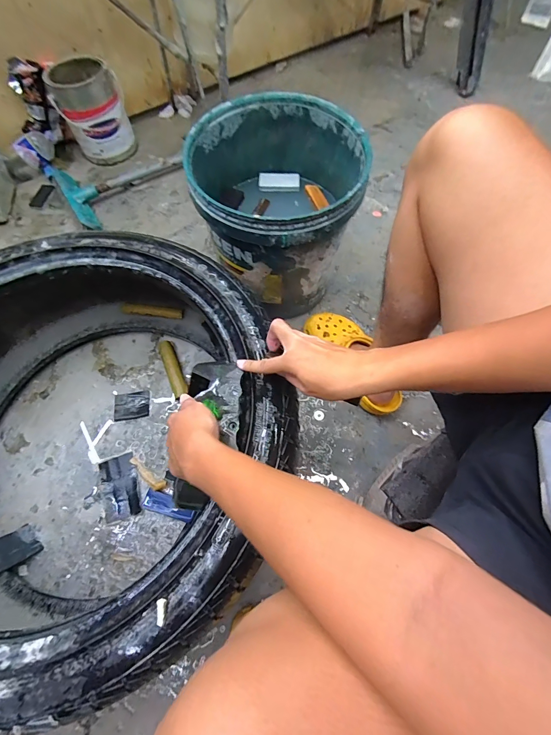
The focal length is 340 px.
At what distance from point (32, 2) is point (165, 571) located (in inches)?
51.85

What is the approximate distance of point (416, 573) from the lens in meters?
0.180

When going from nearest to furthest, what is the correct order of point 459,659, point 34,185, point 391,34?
point 459,659 < point 34,185 < point 391,34

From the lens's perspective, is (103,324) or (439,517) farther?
(103,324)

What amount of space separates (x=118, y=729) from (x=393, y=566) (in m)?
0.611

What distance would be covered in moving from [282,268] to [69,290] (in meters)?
0.478

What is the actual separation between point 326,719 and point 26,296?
32.40 inches

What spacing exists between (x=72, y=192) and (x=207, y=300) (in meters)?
0.694

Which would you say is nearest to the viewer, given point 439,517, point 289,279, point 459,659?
point 459,659

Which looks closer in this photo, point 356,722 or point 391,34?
point 356,722

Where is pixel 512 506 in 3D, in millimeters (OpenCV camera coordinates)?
(208, 122, 297)

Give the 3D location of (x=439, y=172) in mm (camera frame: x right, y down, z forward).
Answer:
(174, -207, 359)

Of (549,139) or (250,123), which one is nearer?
(250,123)

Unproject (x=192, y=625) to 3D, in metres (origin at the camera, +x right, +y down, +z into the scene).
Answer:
(-0.089, 0.274, 0.360)

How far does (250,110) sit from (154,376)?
55.5 centimetres

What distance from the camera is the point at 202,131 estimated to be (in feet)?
1.937

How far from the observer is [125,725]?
0.505 metres

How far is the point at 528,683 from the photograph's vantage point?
0.126m

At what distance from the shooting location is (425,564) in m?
0.184

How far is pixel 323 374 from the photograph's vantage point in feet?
1.230

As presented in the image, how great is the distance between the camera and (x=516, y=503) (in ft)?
0.965

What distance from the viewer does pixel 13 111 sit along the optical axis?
37.05 inches

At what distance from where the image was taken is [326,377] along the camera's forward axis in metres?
0.374
